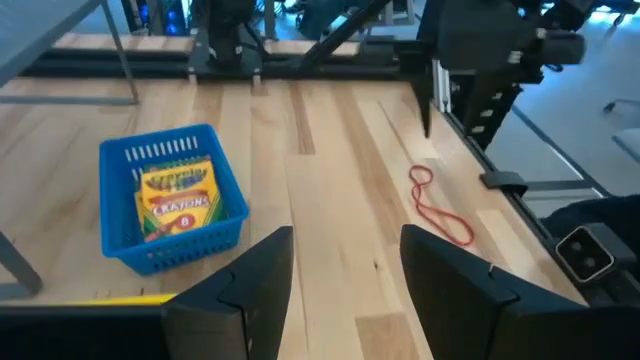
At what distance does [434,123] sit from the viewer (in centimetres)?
53.0

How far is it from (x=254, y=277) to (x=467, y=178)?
42.2cm

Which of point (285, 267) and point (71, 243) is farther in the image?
point (71, 243)

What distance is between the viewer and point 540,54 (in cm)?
26.0

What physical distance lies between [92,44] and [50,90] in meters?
0.167

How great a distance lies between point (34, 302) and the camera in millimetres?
266

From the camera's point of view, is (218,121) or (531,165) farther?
(531,165)

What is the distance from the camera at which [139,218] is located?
32.5 centimetres

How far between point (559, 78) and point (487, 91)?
3370 millimetres

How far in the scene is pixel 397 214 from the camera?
376 mm

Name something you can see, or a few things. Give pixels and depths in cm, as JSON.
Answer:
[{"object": "yellow-and-green crayon box", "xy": [181, 195], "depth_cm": 31.9}]

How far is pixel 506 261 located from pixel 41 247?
1.519 ft

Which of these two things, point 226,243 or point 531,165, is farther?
point 531,165

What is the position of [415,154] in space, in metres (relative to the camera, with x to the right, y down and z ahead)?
(0.133, -0.041, 0.463)

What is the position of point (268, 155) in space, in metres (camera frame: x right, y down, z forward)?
(-0.071, -0.037, 0.431)

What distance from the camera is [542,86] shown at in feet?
8.948

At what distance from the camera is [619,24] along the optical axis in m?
4.166

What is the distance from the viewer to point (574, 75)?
2946 mm
